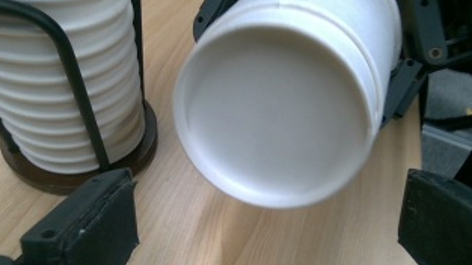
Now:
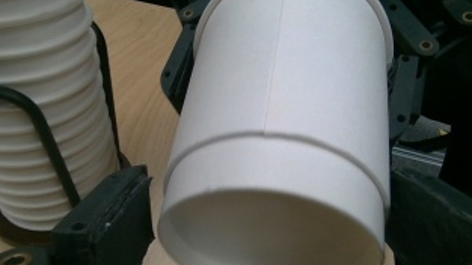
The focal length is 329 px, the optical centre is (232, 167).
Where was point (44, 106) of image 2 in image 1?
[72, 34]
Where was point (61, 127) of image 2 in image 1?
[89, 60]
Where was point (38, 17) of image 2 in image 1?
out of view
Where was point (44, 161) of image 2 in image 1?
[68, 98]
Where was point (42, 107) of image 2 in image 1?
[70, 35]
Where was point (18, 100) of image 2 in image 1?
[44, 22]
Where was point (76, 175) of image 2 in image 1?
[100, 117]
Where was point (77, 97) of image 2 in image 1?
[107, 28]
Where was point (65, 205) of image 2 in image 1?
[88, 149]
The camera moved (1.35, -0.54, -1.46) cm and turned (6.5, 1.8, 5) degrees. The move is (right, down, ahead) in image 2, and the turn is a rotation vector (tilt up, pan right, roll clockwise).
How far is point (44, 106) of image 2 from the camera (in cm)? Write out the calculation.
Match in image 1: (72, 34)
Lens distortion: small
Corrected for the turn = (72, 34) rotated by (-6.5, -1.8, -5) degrees = (56, 88)
Shift in y = 88 - 106 = -18 px
Pixels from centre = 88 - 167 = -79 px
Depth = (focal length × move down - pixels from centre × move ahead) / shift = (329 × (-0.54) - (-79) × (-1.46)) / (-18) = (-177.66 - 115.34) / (-18) = -293 / (-18) = 16.3 cm
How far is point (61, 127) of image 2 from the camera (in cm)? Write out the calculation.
Match in image 1: (89, 60)
Lens distortion: small
Corrected for the turn = (89, 60) rotated by (-6.5, -1.8, -5) degrees = (74, 112)
Shift in y = 112 - 127 = -15 px
Pixels from centre = 112 - 167 = -55 px
Depth = (focal length × move down - pixels from centre × move ahead) / shift = (329 × (-0.54) - (-55) × (-1.46)) / (-15) = (-177.66 - 80.3) / (-15) = -257.96 / (-15) = 17.2 cm
